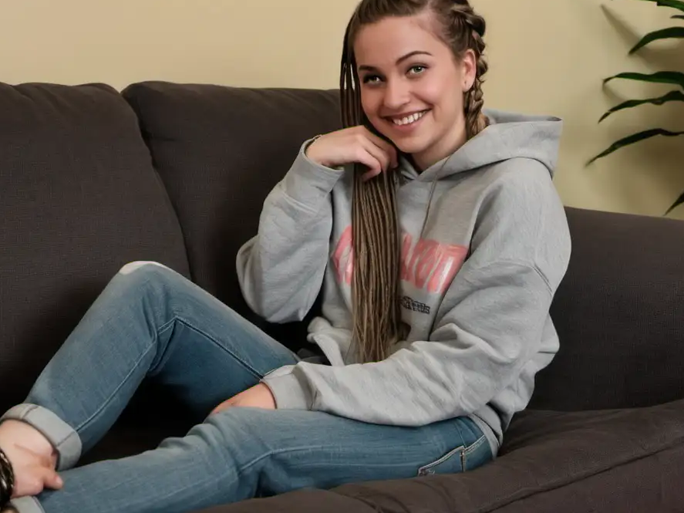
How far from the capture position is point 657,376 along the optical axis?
1.59 m

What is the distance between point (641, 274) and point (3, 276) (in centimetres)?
91

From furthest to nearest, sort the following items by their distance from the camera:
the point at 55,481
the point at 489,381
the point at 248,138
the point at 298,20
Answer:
the point at 298,20, the point at 248,138, the point at 489,381, the point at 55,481

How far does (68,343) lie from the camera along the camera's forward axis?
1.32m

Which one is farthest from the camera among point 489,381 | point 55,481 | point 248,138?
point 248,138

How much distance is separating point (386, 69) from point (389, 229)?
0.23 meters

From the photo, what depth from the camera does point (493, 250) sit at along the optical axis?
4.66 ft

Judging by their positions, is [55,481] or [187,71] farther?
[187,71]

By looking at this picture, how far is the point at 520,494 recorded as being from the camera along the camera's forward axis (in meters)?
1.23

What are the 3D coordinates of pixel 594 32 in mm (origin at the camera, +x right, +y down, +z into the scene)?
(593, -530, 2650)

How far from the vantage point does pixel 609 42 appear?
2675mm

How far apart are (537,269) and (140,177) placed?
62 centimetres

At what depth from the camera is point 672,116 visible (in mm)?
2783

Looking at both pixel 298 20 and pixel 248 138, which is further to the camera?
pixel 298 20

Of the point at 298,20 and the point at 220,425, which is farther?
the point at 298,20

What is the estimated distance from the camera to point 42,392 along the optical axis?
49.4 inches

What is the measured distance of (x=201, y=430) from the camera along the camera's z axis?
48.0 inches

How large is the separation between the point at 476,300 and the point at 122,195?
0.56 meters

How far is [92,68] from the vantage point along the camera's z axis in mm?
2005

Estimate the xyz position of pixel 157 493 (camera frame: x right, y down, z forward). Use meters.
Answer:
(-0.19, 0.24, 1.12)

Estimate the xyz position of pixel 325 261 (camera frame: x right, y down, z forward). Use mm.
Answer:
(-26, 7, 1645)

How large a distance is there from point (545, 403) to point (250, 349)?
1.58 ft

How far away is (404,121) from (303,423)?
19.0 inches
